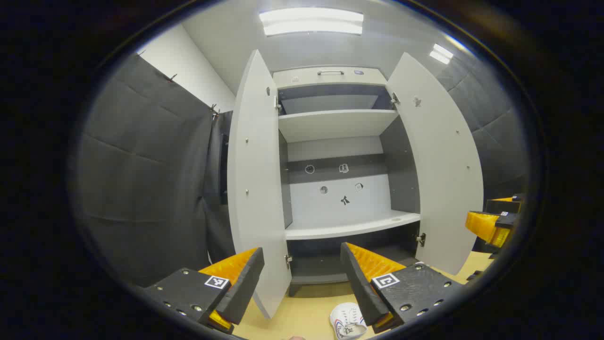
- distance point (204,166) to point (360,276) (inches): 25.4
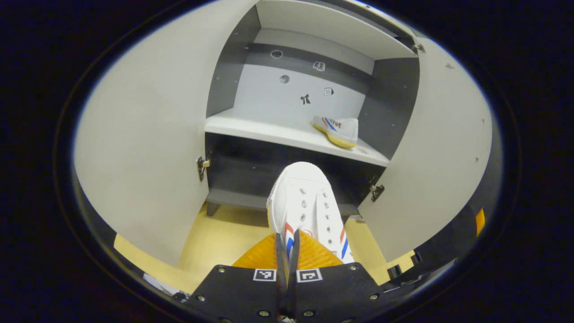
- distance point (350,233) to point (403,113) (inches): 20.2
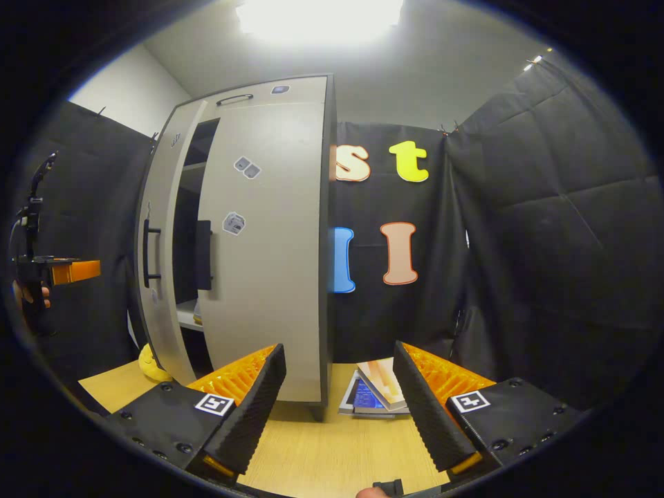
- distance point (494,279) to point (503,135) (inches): 26.3
